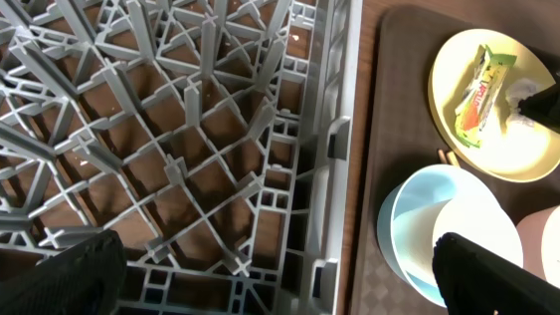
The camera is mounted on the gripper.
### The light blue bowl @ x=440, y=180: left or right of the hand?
Right, judging by the image.

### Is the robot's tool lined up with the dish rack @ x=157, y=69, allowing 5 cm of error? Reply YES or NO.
NO

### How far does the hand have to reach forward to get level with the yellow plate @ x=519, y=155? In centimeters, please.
Estimated 25.2 cm.

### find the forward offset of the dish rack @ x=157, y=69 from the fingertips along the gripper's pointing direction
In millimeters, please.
Estimated 220 mm.

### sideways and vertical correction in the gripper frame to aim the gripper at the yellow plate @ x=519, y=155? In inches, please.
To center the yellow plate @ x=519, y=155 on the tool axis, the gripper moves 11.1 in to the right and 4.3 in down.

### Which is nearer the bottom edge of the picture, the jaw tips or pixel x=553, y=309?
Pixel x=553, y=309 is nearer the bottom of the picture than the jaw tips.

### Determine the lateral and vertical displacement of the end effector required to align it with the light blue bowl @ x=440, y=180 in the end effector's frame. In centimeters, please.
The gripper should go 15.7 cm to the right and 10.1 cm down.

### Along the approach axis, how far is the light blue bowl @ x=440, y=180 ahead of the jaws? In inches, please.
7.3 in or so.

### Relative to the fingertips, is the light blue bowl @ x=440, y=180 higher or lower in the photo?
The light blue bowl @ x=440, y=180 is higher in the photo.

